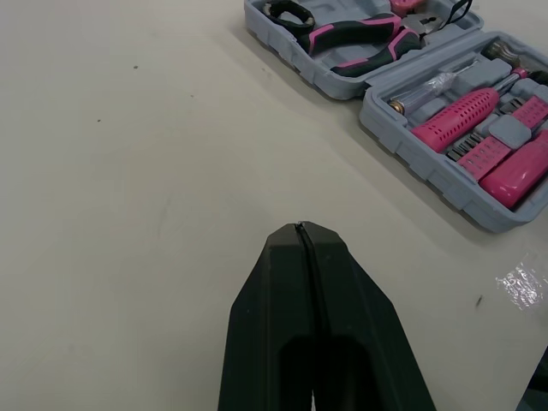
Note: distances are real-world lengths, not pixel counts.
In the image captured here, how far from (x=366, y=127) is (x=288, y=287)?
18.4 cm

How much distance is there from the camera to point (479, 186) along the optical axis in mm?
182

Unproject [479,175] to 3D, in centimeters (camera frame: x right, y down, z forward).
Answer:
(11.8, -1.6, 18.9)

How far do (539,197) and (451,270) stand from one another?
0.07 m

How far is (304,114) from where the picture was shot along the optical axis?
0.749 ft

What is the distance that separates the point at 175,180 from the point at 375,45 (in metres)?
0.20

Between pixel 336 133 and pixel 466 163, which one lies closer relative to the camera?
pixel 466 163

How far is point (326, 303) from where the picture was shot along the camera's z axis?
0.203 ft

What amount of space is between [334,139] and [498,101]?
14.2 centimetres

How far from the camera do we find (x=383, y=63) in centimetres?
24.1

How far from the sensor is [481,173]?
7.50 inches

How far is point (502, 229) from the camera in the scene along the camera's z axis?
181mm

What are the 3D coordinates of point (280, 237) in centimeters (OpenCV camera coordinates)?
(0.2, 0.8, 8.3)

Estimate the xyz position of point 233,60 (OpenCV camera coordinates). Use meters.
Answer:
(-0.029, -0.108, 0.252)

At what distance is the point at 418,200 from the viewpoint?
0.20 metres

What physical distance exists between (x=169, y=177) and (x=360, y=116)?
0.13m

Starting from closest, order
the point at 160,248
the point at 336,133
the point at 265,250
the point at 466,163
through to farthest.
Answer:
1. the point at 265,250
2. the point at 160,248
3. the point at 466,163
4. the point at 336,133

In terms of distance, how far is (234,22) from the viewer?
0.915 feet

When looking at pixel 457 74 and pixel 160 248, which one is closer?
pixel 160 248

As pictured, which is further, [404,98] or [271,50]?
[271,50]

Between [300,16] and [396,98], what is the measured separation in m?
0.11

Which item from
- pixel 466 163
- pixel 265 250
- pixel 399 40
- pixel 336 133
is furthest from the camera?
pixel 399 40

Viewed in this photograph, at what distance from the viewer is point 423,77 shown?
239 mm
